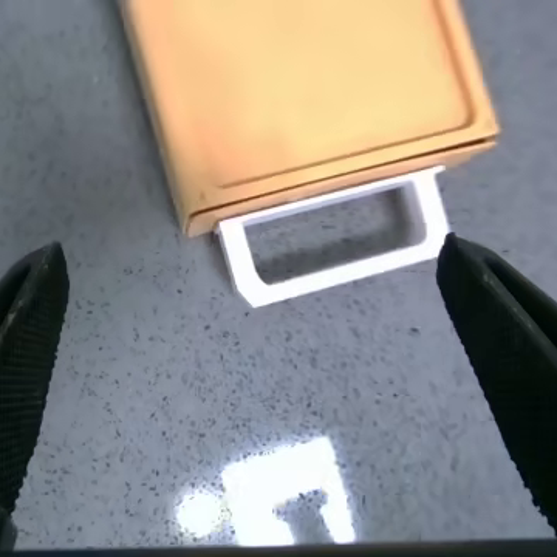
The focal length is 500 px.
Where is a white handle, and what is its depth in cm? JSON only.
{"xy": [420, 192], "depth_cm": 32.4}
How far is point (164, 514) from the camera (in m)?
0.332
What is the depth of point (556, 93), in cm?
38.9
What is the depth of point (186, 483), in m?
0.335
